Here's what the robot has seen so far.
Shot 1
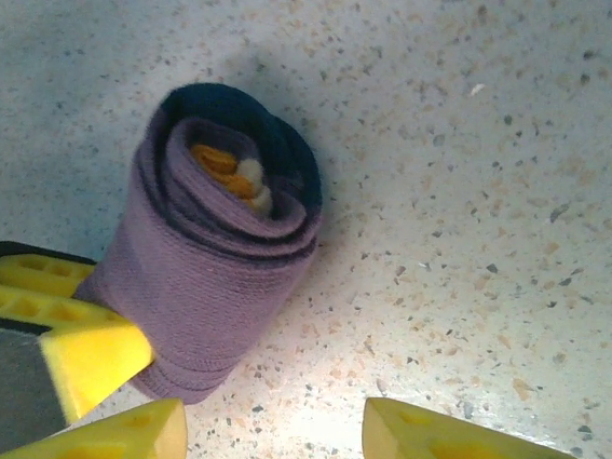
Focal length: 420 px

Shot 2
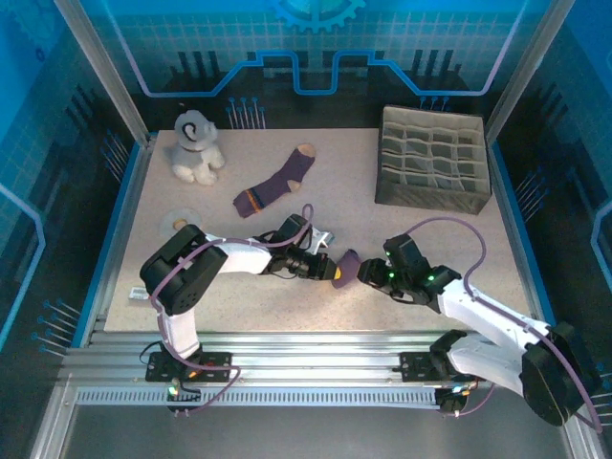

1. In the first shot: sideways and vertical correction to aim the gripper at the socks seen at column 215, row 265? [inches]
left by 0.6; up by 0.9
